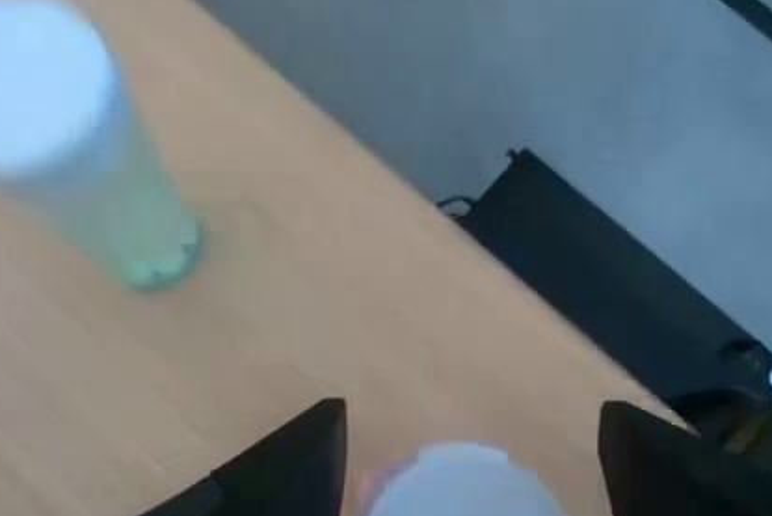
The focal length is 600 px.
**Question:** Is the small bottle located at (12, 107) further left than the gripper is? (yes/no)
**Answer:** yes

